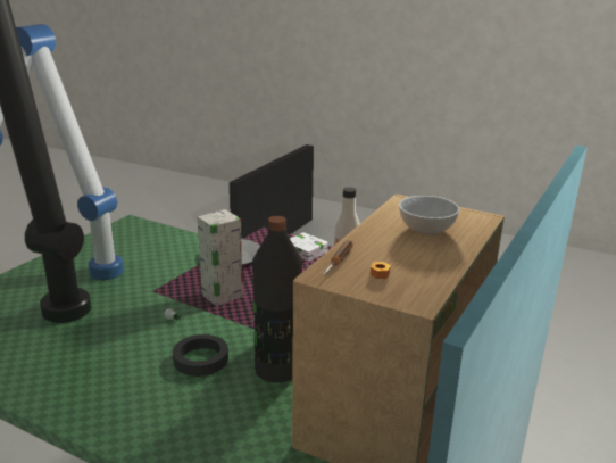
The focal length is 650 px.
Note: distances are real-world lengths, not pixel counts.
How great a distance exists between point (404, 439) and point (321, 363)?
0.531ft

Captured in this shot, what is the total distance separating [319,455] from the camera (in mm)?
1023

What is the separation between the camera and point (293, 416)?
3.344ft

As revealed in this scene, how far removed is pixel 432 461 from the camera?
675 mm

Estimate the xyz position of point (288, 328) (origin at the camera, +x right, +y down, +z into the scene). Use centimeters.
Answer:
(-3.5, 17.3, 115.6)

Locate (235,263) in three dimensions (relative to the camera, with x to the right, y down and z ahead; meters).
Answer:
(-0.159, 0.071, 1.436)

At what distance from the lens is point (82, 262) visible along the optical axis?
163.0 centimetres

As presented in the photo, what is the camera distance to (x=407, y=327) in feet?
2.803

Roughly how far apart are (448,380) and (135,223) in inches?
54.41

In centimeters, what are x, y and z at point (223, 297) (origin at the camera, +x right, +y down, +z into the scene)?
(-18.8, 14.7, 144.7)

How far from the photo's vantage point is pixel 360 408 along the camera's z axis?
3.103ft

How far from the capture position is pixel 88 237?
1763 mm

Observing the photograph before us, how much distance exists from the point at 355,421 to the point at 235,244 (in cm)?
57.2

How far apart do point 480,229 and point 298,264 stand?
0.317m

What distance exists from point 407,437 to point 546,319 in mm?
502

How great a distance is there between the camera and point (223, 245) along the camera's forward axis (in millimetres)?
1398

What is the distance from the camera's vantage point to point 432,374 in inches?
38.21

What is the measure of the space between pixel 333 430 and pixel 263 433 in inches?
5.78
